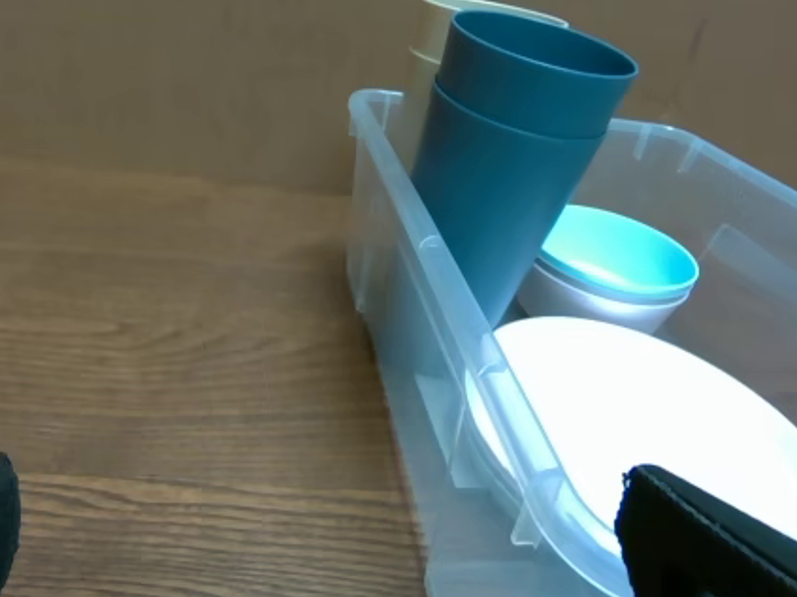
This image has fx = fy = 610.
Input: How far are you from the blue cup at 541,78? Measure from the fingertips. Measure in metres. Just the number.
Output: 0.217
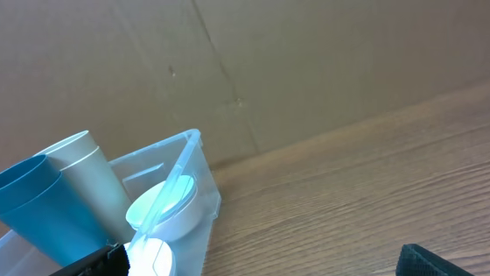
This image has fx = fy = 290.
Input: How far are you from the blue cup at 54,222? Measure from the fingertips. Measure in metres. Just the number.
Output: 0.405
